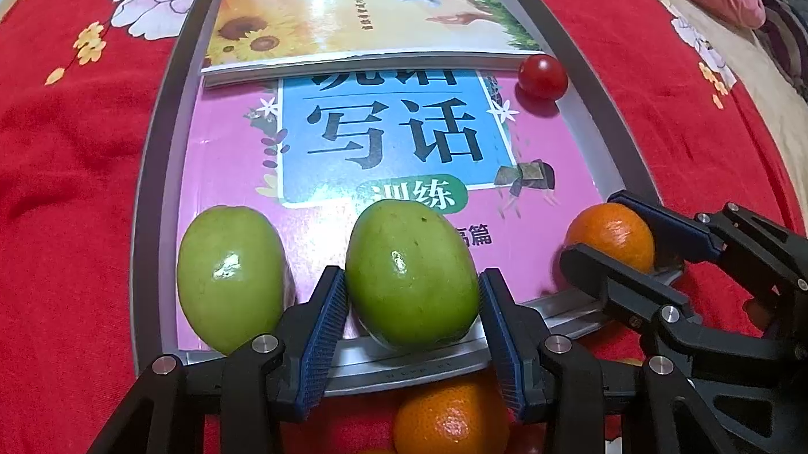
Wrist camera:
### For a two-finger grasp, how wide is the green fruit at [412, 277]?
roughly 0.042m

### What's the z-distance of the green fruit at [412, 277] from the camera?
roughly 0.099m

